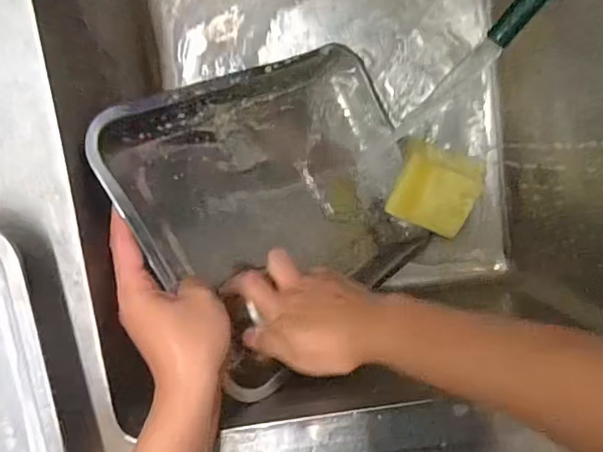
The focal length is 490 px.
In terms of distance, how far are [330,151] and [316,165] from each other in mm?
31

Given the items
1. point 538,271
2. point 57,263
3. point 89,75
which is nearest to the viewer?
point 57,263

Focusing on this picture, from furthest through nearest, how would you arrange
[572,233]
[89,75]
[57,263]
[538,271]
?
[538,271]
[572,233]
[89,75]
[57,263]

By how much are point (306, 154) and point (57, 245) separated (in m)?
0.319

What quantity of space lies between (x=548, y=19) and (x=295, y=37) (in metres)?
0.297

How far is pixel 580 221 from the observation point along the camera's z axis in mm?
508

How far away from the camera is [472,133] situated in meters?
0.657

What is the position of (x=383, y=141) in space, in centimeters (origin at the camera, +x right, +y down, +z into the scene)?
(10.9, -11.3, 64.5)

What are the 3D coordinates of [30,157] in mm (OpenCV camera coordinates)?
(-200, -51, 358)

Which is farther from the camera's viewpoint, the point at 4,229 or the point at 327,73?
the point at 327,73

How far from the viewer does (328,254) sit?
588mm

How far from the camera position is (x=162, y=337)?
0.359 metres

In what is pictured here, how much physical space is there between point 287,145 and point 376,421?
0.331 metres

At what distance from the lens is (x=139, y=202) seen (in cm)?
45.8

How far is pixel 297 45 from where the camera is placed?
63.8 cm

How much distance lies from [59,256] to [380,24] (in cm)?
48.9

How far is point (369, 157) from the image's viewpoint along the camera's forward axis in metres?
0.645

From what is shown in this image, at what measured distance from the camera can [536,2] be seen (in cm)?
39.6

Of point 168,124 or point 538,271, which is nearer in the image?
point 168,124

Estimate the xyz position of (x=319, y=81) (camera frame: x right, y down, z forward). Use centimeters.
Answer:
(2.2, -18.4, 61.9)

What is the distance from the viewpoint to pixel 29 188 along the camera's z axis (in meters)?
0.363
